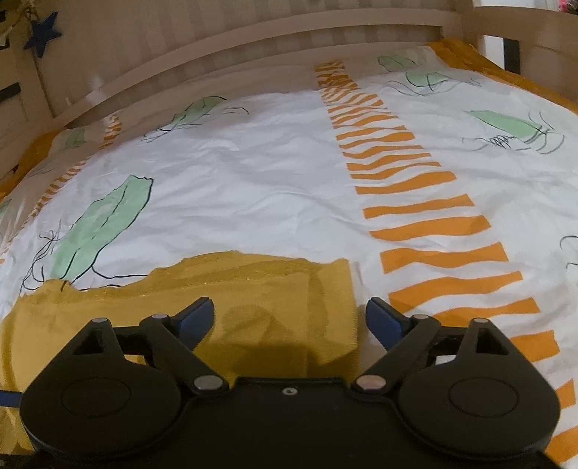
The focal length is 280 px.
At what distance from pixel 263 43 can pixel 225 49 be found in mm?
134

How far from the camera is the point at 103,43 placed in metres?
0.715

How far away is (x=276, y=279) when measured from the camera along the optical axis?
0.551ft

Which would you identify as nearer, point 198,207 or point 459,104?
point 198,207

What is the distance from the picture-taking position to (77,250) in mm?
300

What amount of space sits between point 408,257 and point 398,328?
7.3cm

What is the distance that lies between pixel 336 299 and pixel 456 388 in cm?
10.2

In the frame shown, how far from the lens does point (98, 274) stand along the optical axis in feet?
0.769

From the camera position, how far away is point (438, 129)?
0.949ft

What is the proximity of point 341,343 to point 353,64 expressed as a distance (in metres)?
0.811

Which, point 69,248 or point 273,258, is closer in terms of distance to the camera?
point 273,258

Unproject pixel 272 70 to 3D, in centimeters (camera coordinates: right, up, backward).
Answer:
(-5.3, 51.8, -76.2)

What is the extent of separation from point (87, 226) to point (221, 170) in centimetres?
24.5

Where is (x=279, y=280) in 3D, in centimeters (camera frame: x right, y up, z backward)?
(-0.6, -2.8, -16.7)

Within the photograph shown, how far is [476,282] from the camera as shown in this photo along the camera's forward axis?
0.435 feet

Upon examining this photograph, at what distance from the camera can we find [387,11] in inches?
25.31

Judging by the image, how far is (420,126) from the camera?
30.5 cm

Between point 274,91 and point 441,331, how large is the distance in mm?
694

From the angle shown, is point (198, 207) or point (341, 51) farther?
point (341, 51)

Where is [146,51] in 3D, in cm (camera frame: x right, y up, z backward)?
(-54.1, 69.7, -77.1)

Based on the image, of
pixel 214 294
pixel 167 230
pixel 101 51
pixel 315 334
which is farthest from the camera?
pixel 101 51

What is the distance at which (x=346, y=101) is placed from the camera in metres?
0.447

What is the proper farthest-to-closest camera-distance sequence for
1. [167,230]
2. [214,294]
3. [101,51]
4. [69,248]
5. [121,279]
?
[101,51]
[69,248]
[167,230]
[121,279]
[214,294]
